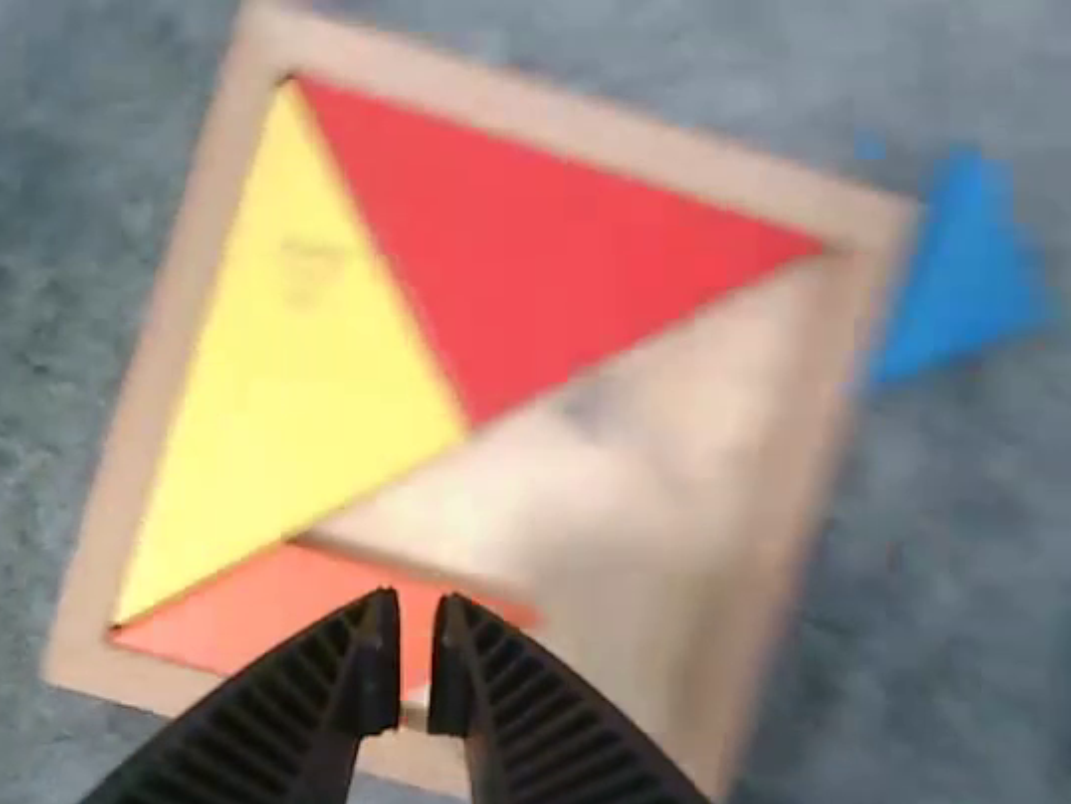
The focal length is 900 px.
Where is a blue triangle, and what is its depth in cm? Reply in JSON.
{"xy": [958, 261], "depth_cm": 15.6}
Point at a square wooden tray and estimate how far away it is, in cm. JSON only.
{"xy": [172, 349], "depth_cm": 15.6}
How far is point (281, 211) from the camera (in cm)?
15.6
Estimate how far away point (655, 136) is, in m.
0.155
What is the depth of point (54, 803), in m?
0.168
